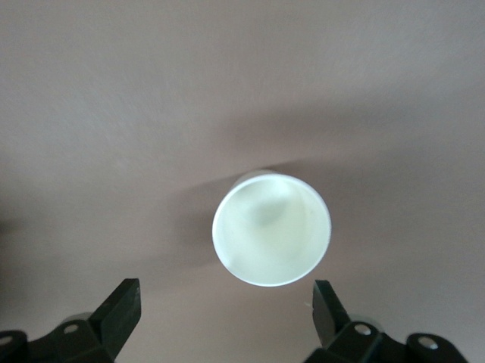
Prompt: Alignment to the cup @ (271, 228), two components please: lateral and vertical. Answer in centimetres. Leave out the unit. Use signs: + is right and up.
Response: 3.5, 1.2

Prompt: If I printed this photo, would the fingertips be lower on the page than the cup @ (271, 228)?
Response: yes

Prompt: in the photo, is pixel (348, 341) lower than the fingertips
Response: yes

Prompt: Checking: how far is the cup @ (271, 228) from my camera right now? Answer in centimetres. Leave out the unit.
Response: 27.2

